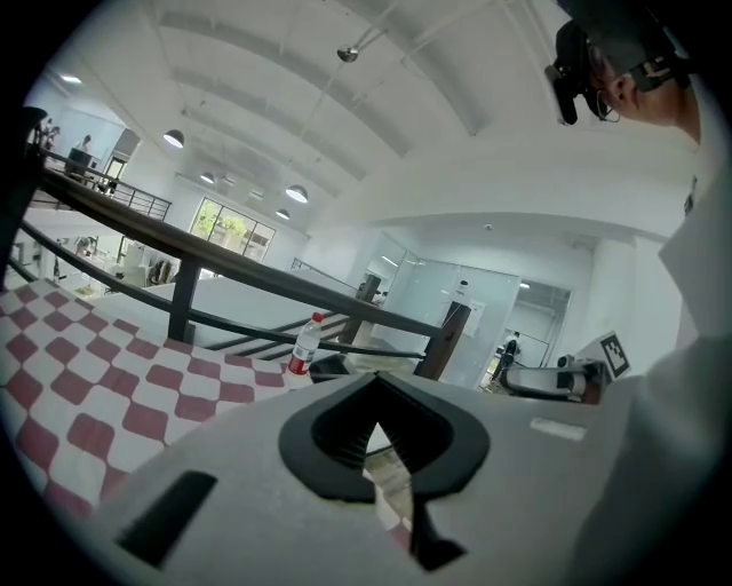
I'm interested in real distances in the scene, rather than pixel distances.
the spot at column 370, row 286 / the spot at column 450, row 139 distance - 2.8 m
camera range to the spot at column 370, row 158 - 3.2 m
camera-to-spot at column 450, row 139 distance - 2.1 m
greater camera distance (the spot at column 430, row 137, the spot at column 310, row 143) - the spot at column 310, row 143
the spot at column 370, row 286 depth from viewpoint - 2.5 m
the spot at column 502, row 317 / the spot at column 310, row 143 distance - 5.4 m
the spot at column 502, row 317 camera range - 2.9 m
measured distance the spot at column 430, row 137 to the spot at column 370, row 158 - 1.4 m
